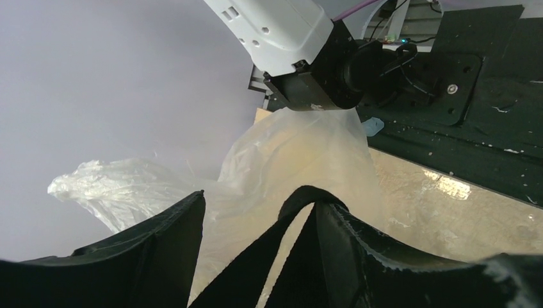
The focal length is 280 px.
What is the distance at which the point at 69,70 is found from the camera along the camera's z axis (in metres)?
0.396

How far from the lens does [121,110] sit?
45.3cm

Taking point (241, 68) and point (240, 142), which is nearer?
point (240, 142)

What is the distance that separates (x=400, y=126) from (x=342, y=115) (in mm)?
73

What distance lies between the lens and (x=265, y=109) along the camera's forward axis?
22.02 inches

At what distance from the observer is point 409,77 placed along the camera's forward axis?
0.293 meters

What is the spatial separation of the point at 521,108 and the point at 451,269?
276mm

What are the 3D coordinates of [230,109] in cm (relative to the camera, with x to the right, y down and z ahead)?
(-9.4, -9.6, 56.6)

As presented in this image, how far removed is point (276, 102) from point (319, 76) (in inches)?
12.20

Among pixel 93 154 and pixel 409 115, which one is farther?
pixel 93 154

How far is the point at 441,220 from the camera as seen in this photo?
11.23 inches

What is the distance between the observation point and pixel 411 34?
1.081 ft

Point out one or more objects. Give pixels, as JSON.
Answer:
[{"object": "black strap", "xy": [301, 196]}]

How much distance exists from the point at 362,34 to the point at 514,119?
8.16 inches

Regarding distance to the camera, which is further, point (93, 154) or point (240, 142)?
point (93, 154)

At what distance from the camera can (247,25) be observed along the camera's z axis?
211 mm

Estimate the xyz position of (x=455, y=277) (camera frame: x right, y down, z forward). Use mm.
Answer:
(27, 18, 41)

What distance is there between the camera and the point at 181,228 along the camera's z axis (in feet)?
0.349
